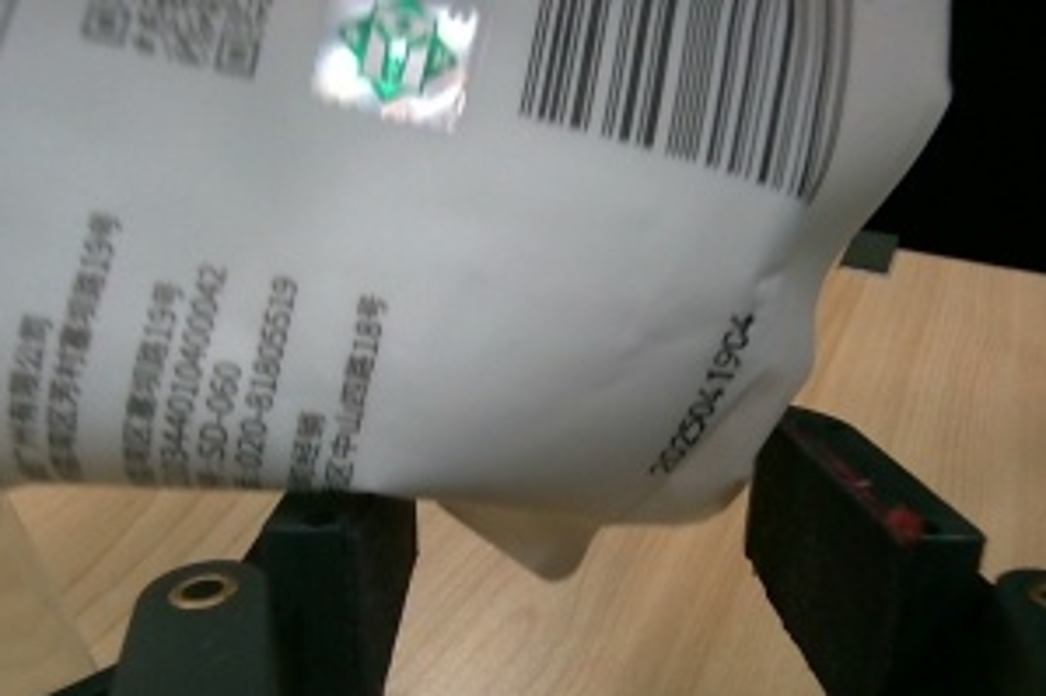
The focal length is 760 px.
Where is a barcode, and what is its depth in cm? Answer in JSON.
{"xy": [704, 78], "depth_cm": 5.9}
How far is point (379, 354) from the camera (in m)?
0.059
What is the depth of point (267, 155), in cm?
6.5
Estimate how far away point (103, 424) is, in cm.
6.4
